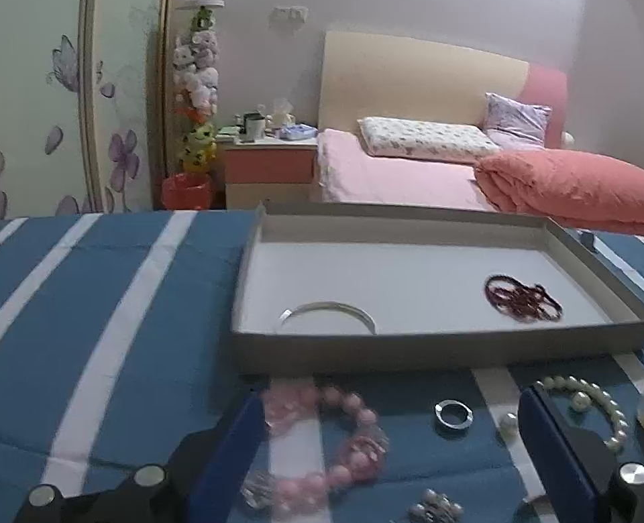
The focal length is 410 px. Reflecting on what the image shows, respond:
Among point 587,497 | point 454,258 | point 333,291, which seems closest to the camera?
point 587,497

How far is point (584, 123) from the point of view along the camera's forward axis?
2.239 metres

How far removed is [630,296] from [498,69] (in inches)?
86.96

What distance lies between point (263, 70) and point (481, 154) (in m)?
1.241

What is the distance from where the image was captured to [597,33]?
1.942 m

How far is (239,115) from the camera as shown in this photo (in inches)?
85.77

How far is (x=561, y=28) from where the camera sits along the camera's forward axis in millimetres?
1947

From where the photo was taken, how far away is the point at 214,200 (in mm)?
2165

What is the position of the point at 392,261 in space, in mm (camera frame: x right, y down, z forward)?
(66, 0, 384)

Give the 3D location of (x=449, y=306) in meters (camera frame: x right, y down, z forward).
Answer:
(0.103, 0.037, 0.322)

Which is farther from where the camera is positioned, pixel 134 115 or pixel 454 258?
pixel 134 115

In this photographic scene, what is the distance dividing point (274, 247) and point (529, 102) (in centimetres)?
231.4

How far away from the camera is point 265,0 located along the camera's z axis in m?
1.889

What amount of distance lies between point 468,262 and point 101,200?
1510 mm

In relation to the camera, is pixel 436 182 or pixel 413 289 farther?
pixel 436 182

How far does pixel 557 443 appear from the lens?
0.248 ft

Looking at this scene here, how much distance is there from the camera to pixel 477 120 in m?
2.160

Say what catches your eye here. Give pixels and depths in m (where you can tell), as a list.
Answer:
- silver ring (453,413)
- coral duvet (575,184): 1.137 m
- pink bead bracelet (320,448)
- dark red bead bracelet (523,298)
- pearl bracelet (592,410)
- silver bangle (329,314)
